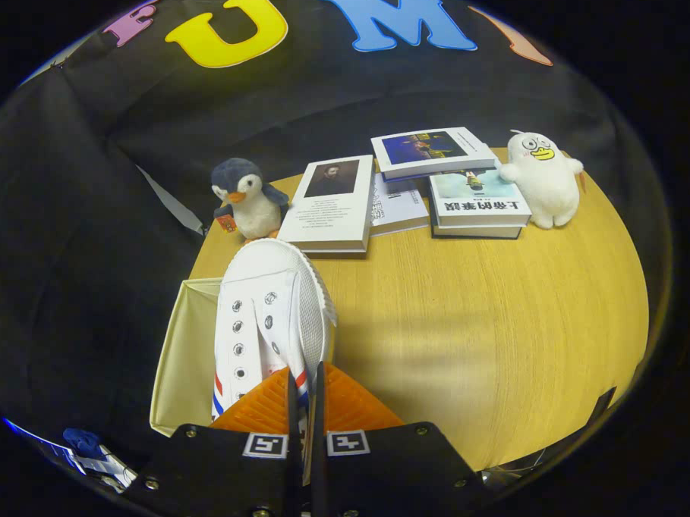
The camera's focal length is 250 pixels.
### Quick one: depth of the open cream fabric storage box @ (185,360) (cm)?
26.1

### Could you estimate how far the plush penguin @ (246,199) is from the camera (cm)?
44.8

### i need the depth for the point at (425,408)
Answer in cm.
27.2

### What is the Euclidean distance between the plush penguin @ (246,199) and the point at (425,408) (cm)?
51.3

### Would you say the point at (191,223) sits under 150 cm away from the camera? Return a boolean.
true

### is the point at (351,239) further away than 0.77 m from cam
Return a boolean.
false

